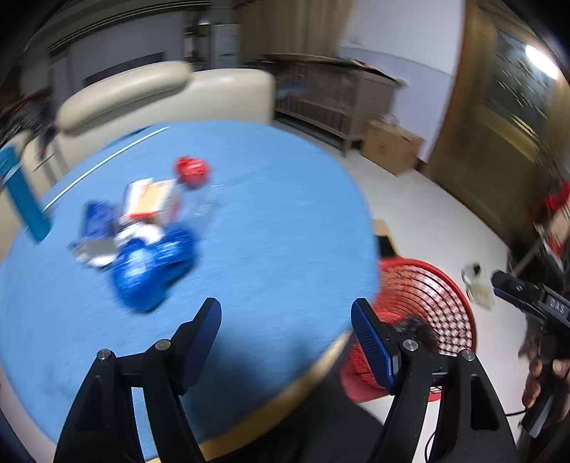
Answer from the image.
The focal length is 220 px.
Which one is more in the foreground, the red crumpled wrapper @ (191, 172) or the spot at (223, 89)?
red crumpled wrapper @ (191, 172)

Which one is more in the foreground, the blue-covered table @ (271, 221) or the crumpled blue wrapper @ (150, 271)?
crumpled blue wrapper

Which one is more in the foreground, the spot at (432, 85) or the spot at (252, 80)?
spot at (252, 80)

Which one is more in the foreground, the spot at (443, 119) or the spot at (209, 264)?
spot at (209, 264)

depth of the spot at (408, 149)
(in inches) Digits only.
61.6

